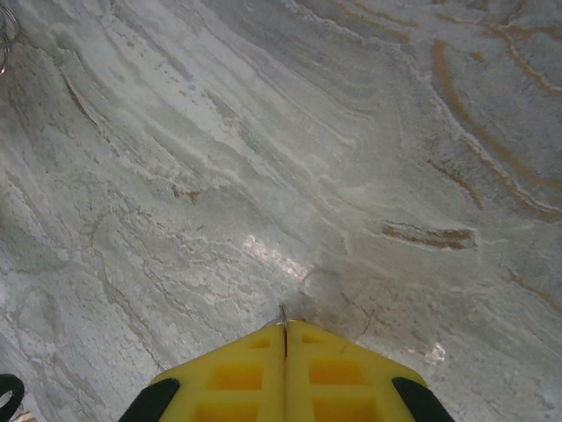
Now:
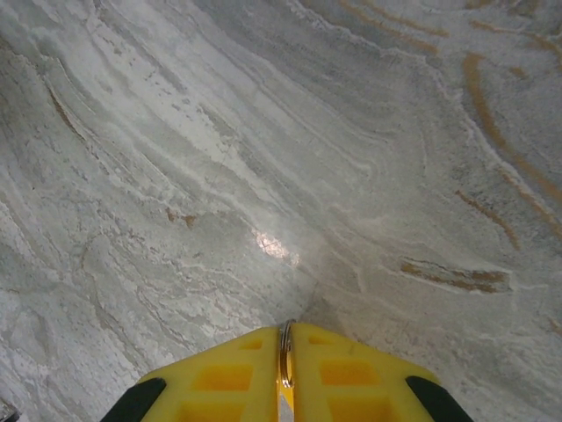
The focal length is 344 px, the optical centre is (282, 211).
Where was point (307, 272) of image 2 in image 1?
[300, 239]
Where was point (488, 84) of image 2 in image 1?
[452, 67]
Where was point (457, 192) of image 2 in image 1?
[429, 161]
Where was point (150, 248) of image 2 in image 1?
[156, 223]
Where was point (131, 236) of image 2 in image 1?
[138, 213]
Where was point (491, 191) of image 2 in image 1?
[457, 159]
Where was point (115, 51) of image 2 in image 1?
[128, 44]
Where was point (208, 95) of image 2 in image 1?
[212, 81]
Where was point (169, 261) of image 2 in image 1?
[173, 235]
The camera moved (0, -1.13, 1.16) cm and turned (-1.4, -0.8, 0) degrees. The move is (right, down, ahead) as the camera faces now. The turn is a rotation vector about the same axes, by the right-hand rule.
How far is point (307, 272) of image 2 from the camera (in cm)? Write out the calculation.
Match in image 1: (300, 239)
Lens distortion: small
Corrected for the turn = (300, 239) rotated by (1.4, 0.8, 0) degrees = (305, 231)
Parallax in y = 231 - 272 = -41 px
Pixels from centre = 231 - 211 = 20 px
Depth = (focal length * move down - pixels from centre * move ahead) / parallax = (344 * (-1.13) - 20 * 1.16) / (-41) = (-388.72 - 23.2) / (-41) = -411.92 / (-41) = 10.0 cm
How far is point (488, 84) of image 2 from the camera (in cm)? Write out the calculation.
Match in image 1: (452, 67)
Lens distortion: small
Corrected for the turn = (452, 67) rotated by (1.4, 0.8, 0) degrees = (460, 56)
Parallax in x = 460 - 488 = -28 px
Pixels from centre = 460 - 282 = 178 px
Depth = (focal length * move right - pixels from centre * move ahead) / parallax = (344 * 0 - 178 * 1.16) / (-28) = (0 - 206.48) / (-28) = -206.48 / (-28) = 7.4 cm
